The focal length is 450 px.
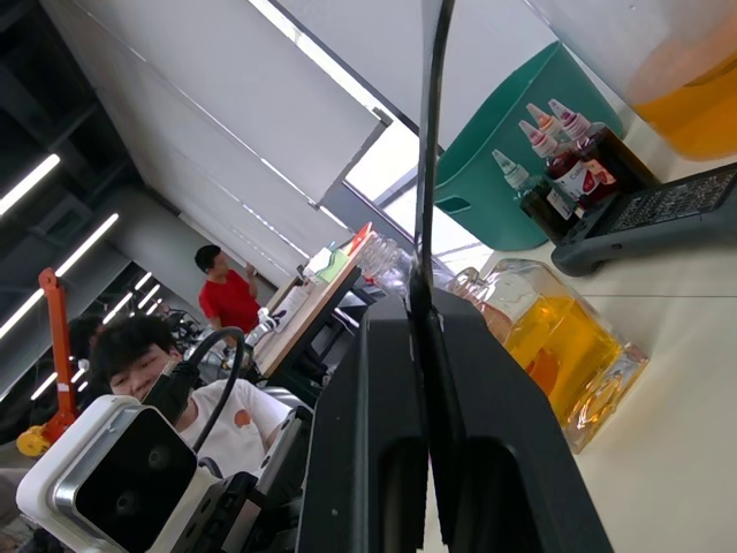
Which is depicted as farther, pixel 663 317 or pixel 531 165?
pixel 531 165

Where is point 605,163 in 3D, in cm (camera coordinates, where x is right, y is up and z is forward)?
(23.0, 10.8, 43.8)

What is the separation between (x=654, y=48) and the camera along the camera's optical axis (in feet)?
1.181

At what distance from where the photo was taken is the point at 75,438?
156 millimetres

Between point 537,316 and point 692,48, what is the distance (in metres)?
0.249

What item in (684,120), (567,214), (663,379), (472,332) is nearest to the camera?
(472,332)

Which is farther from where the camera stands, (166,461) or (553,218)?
(553,218)

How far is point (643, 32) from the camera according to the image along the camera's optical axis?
0.356 metres

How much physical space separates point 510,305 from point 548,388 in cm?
6.4

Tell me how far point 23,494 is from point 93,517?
0.88 inches

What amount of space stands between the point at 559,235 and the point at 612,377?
20.6 cm

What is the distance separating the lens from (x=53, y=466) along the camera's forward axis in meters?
0.148

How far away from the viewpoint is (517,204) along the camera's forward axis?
1.766 feet

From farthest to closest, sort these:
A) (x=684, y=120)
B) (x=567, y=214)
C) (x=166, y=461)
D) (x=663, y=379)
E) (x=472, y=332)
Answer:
(x=567, y=214), (x=684, y=120), (x=663, y=379), (x=166, y=461), (x=472, y=332)

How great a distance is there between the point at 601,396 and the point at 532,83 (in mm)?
377

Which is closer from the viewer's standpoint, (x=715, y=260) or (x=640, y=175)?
(x=715, y=260)

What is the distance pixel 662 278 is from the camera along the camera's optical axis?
366 mm

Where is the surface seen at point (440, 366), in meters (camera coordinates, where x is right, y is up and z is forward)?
(0.011, -0.014, 0.069)

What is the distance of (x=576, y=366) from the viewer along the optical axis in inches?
12.40

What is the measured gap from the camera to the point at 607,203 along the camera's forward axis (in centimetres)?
44.2

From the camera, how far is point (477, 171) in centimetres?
52.5

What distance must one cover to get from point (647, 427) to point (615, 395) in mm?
32

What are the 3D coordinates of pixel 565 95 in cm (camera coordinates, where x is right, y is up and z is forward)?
(23.8, 21.7, 54.4)
